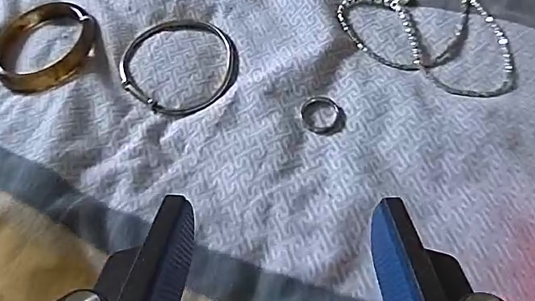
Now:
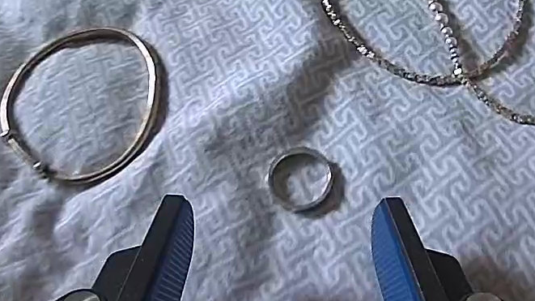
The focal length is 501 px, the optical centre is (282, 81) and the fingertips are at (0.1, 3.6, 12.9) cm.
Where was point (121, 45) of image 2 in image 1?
[205, 32]
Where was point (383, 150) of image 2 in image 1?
[368, 101]
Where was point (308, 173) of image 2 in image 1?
[324, 111]
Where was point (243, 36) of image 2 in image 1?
[286, 33]
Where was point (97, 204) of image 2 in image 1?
[193, 124]
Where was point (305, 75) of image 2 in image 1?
[325, 57]
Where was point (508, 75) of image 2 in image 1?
[448, 67]
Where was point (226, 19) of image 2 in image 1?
[275, 22]
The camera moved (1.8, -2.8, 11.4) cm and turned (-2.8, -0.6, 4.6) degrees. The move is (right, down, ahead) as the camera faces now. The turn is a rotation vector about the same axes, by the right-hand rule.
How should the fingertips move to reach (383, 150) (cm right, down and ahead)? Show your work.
In image 1: (368, 101)
Lens distortion: small
Corrected for the turn = (368, 101) rotated by (2.8, 0.6, -4.6) degrees = (374, 69)
Disparity in y = 69 − 150 = -81 px
Pixels from centre = 69 − 81 = -12 px
Depth = (focal length × move down − pixels from centre × move ahead) / disparity = (501 × (-2.8) − (-12) × 11.4) / (-81) = (-1402.8 − (-136.8)) / (-81) = -1266 / (-81) = 15.6 cm
Right of the camera = (x − centre x) × depth / focal length = (383 − 282) × 15.6 / 501 = 3.1 cm
Down from the camera = (y − centre y) × depth / focal length = (150 − 81) × 15.6 / 501 = 2.1 cm
Offset = (right, down, depth) − fingertips = (3.1, 2.1, 15.6) − (0.1, 3.6, 12.9) = (3.0, -1.5, 2.7) cm
If I closed now, would that point be between the fingertips? no
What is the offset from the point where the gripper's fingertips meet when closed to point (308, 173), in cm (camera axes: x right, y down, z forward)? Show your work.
In image 1: (324, 111)
Lens distortion: small
Corrected for the turn = (324, 111) rotated by (2.8, 0.6, -4.6) degrees = (331, 83)
Disparity in y = 83 − 173 = -90 px
Pixels from centre = 83 − 81 = 2 px
Depth = (focal length × move down − pixels from centre × move ahead) / disparity = (501 × (-2.8) − 2 × 11.4) / (-90) = (-1402.8 − 22.8) / (-90) = -1425.6 / (-90) = 15.8 cm
Right of the camera = (x − centre x) × depth / focal length = (308 − 282) × 15.8 / 501 = 0.8 cm
Down from the camera = (y − centre y) × depth / focal length = (173 − 81) × 15.8 / 501 = 2.9 cm
Offset = (right, down, depth) − fingertips = (0.8, 2.9, 15.8) − (0.1, 3.6, 12.9) = (0.7, -0.7, 2.9) cm
If I closed now, would that point be between the fingertips? no
